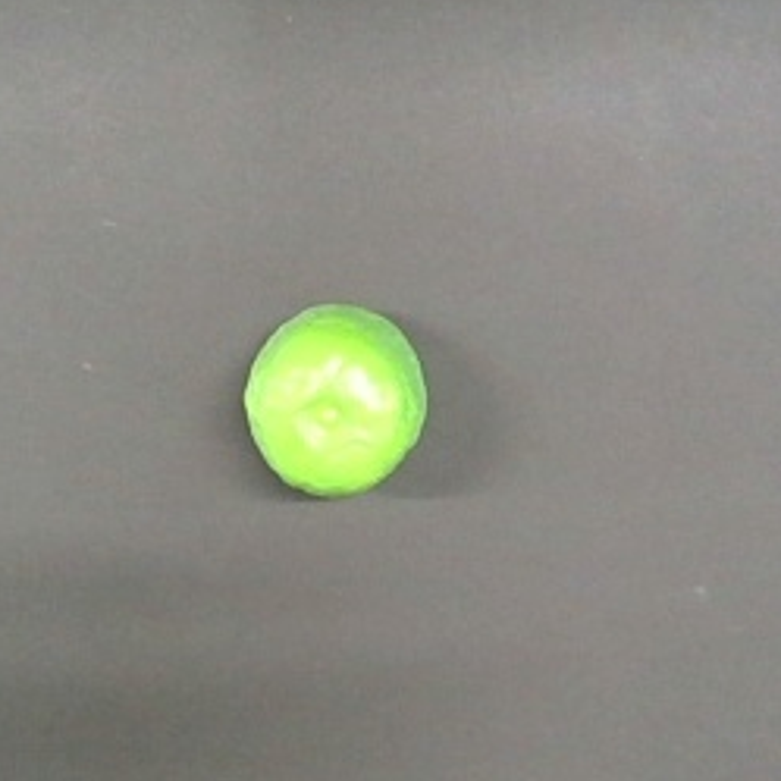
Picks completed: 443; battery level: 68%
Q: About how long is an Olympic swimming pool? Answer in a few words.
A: About 50 metres
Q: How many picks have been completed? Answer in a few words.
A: 443 picks
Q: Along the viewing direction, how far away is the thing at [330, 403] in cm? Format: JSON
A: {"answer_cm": 45.3}
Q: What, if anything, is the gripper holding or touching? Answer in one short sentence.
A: No gripper is in view, and nothing can be seen being held.
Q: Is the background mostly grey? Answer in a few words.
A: Yes, it is mostly grey.
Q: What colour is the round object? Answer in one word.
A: Green
